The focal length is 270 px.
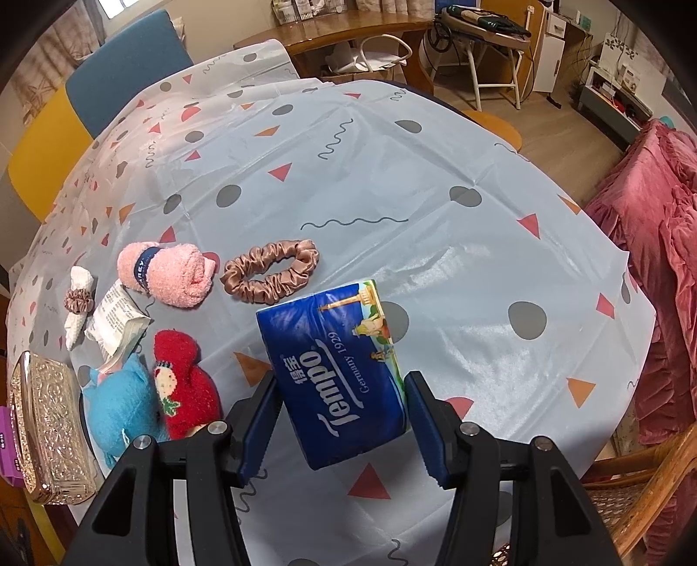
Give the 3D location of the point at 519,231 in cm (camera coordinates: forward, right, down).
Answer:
(18.5, 15.1, -6.2)

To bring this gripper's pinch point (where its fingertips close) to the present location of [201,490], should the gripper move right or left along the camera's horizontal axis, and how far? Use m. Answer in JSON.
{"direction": "left", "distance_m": 0.036}

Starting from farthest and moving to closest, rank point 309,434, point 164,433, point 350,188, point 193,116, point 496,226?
point 193,116 > point 350,188 > point 496,226 > point 164,433 > point 309,434

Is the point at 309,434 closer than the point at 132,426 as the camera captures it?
Yes

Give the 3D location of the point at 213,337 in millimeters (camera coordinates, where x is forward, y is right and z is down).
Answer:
(199, -105, 27)

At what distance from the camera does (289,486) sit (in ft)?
0.49

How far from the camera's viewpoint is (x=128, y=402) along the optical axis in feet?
0.43

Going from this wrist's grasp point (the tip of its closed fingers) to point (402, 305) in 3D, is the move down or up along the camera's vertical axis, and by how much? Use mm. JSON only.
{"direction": "up", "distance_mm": 36}

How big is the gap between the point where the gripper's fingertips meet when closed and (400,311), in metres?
0.07

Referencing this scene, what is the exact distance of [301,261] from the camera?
194mm

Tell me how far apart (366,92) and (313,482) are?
44.3 cm

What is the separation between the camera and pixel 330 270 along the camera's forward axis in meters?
0.20

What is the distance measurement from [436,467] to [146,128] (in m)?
0.57

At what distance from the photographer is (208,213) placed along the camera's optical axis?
9.86 inches

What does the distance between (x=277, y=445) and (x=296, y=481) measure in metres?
0.03

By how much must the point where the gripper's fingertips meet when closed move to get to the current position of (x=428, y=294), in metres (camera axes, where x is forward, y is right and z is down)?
(0.052, 0.060, -0.043)

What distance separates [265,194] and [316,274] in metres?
0.11

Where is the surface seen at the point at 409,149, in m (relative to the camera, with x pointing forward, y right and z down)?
(0.234, 0.069, -0.157)

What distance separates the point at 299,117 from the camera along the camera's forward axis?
285 millimetres

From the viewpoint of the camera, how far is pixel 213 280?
0.22 m

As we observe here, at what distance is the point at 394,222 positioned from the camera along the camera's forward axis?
206mm

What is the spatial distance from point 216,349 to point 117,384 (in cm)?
8.8

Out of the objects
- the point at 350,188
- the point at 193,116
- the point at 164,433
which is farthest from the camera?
the point at 193,116

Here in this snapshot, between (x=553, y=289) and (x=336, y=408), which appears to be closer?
(x=336, y=408)

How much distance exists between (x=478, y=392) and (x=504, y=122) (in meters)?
1.03

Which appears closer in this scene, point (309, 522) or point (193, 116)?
point (309, 522)

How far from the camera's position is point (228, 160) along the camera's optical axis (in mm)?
277
